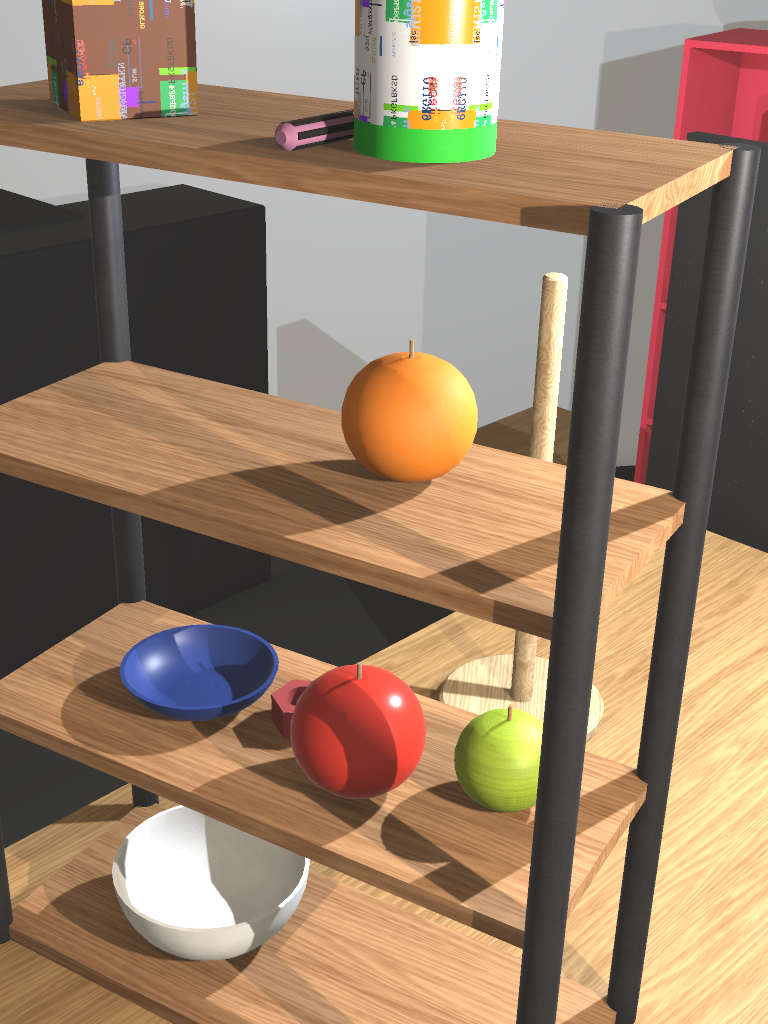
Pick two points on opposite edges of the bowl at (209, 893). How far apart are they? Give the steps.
True size ≈ 13.5 cm
Endpoints: (116, 854), (283, 924)
Apparent size = √((283 − 116)² + (924 − 854)²) = 181 px
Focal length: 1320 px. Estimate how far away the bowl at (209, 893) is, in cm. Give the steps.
Depth = focal length × true size / apparent size = 1320 × 13.5 / 181 = 98.5 cm
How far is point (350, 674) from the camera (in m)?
0.786
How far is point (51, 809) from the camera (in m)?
2.193
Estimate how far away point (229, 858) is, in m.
1.008
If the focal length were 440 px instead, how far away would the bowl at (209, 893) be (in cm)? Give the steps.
Depth = focal length × true size / apparent size = 440 × 13.5 / 181 = 32.8 cm
